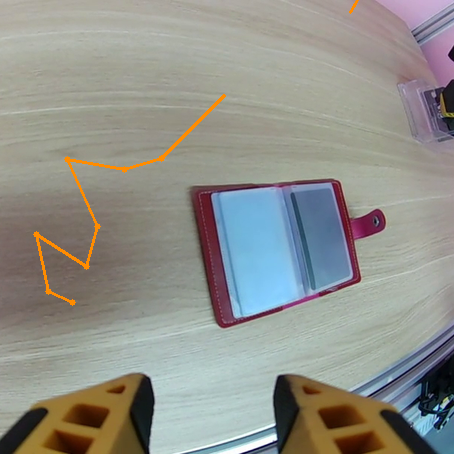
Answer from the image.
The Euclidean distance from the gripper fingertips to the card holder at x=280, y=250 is 17.2 cm.
